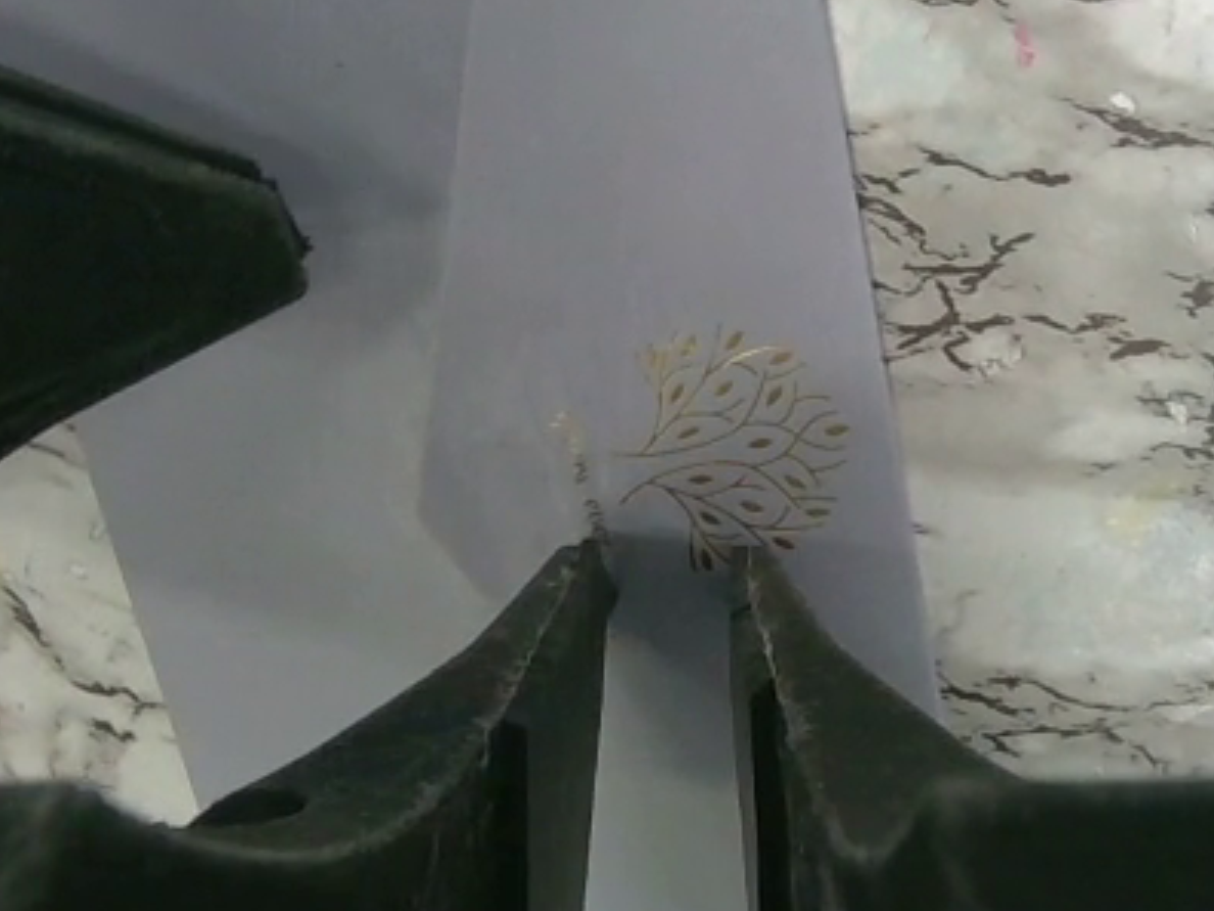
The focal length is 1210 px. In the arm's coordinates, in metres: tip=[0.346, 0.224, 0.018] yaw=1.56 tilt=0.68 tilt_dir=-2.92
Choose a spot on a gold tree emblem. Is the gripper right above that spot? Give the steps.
Gold tree emblem: at (746, 443)
Spot straight below the gripper: (670, 568)
Offset right in the picture ≈ 0.010 m
Offset up in the picture ≈ 0.016 m
Picture right, in the arm's axes = (cos(yaw), sin(yaw)) = (cos(1.56), sin(1.56)) = (0.011, 1.000)
Picture up, in the arm's axes = (-sin(yaw), cos(yaw)) = (-1.000, 0.011)
Move = offset right × picture right + offset up × picture up = 0.010 × (0.011, 1.000) + 0.016 × (-1.000, 0.011) = (-0.016, 0.010) m
Target = tip + move = (0.346, 0.224) + (-0.016, 0.010) = (0.330, 0.234) m
Distance to move = √((-0.016)² + 0.010²) = 0.019 m
Lined up (within 0.02 m)? 0.019 < 0.02, so yes
